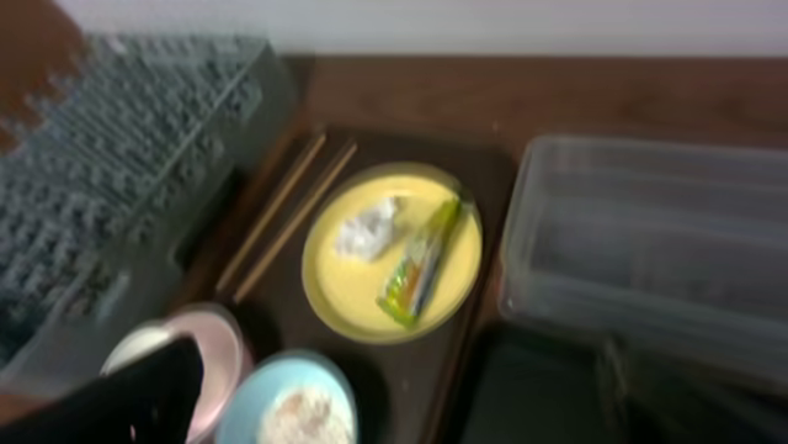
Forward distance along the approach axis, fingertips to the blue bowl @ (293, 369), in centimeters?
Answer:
The blue bowl @ (293, 369): 19.2 centimeters.
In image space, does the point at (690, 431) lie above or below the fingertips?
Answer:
In the image, the point at (690, 431) is below the fingertips.
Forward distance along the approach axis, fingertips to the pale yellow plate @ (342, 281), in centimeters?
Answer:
The pale yellow plate @ (342, 281): 28.4 centimeters.
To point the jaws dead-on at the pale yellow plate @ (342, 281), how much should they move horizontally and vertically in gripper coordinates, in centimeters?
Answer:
You'd move 5.2 centimeters left and 16.2 centimeters down.
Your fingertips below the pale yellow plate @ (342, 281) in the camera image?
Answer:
Yes.
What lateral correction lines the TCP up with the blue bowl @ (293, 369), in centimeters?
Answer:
8.6 centimeters left, more or less.
